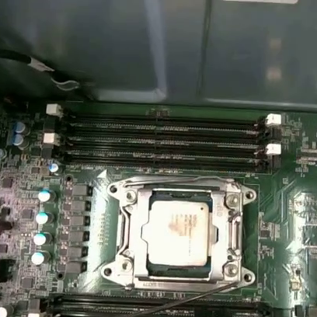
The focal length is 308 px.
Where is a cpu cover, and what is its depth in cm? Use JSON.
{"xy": [233, 233], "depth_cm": 20.5}
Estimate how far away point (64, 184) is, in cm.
21.3
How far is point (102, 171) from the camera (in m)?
0.215
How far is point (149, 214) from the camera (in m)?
0.206
